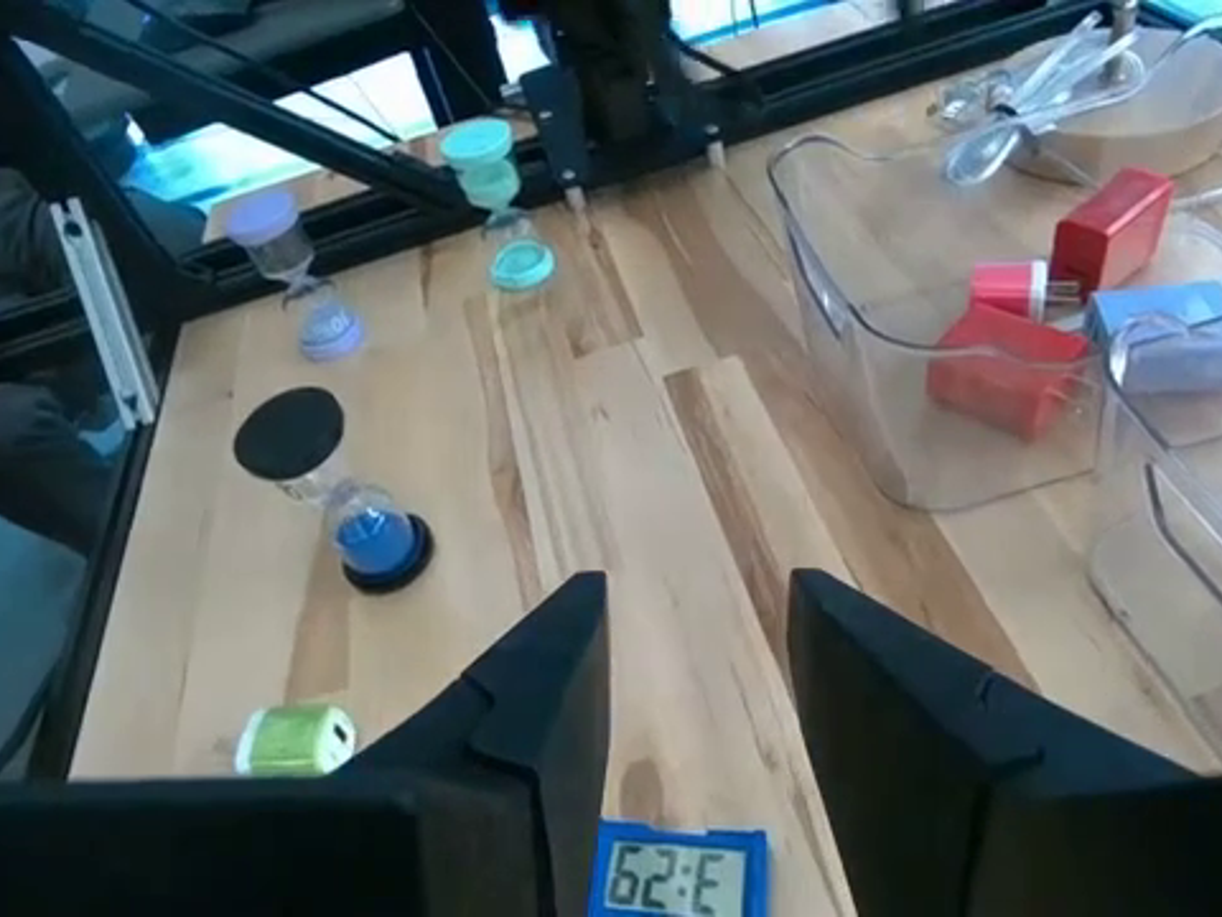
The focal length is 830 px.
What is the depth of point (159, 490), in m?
0.49
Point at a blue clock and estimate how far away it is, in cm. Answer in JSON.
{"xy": [673, 874], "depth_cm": 27.5}
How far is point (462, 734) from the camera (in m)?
0.06
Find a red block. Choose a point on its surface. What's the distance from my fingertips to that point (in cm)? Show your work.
Where the fingertips would meet: pixel (714, 598), depth ≈ 10.9 cm
Red block: pixel (994, 390), depth ≈ 39.0 cm
Forward = object depth − fingertip depth = 39.0 − 10.9 = 28.1 cm
Right of the fingertips ≈ 16.0 cm
Down from the fingertips ≈ -5.0 cm
Total distance = √(forward² + right² + down²) = √(28.1² + 16.0² + (-5.0)²) = 32.7 cm
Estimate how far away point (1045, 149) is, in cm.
48.9
